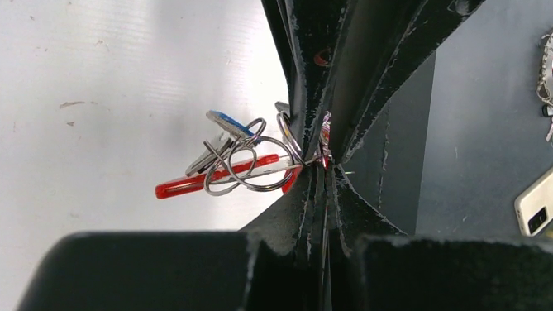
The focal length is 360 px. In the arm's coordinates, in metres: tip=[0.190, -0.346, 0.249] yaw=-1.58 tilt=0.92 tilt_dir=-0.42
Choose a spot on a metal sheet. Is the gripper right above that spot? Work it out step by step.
Metal sheet: at (121, 27)
Where the gripper would land: (221, 131)
Offset right in the image ≈ -0.084 m
Offset up in the image ≈ 0.093 m
Image right, in the arm's axes = (cos(yaw), sin(yaw)) = (cos(-1.58), sin(-1.58)) = (-0.009, -1.000)
Image up, in the arm's axes = (-sin(yaw), cos(yaw)) = (1.000, -0.009)
Move = offset right × image right + offset up × image up = -0.084 × (-0.009, -1.000) + 0.093 × (1.000, -0.009) = (0.094, 0.083) m
Target = tip + move = (0.190, -0.346) + (0.094, 0.083) = (0.284, -0.263) m
Length of the move = √(0.094² + 0.083²) = 0.125 m
Lined up (within 0.02 m)? 0.125 ≥ 0.02, so no
